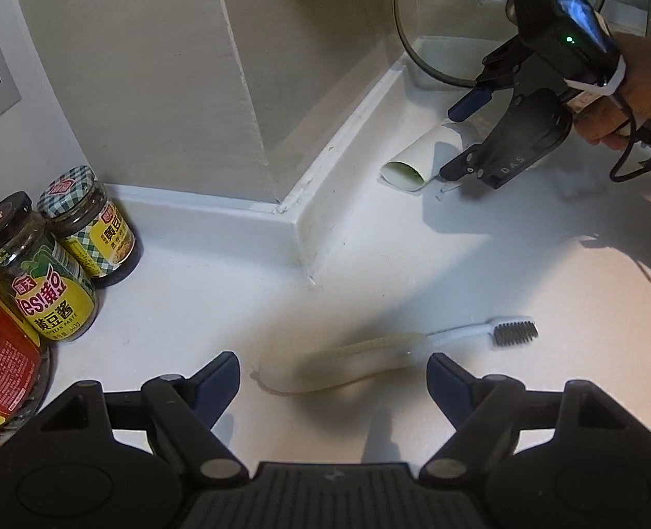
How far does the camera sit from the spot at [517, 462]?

5.7 cm.

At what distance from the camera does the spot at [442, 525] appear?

4.6 cm.

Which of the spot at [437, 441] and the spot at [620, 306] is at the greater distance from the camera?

The spot at [620, 306].

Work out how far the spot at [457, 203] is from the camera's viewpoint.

32.0 cm.

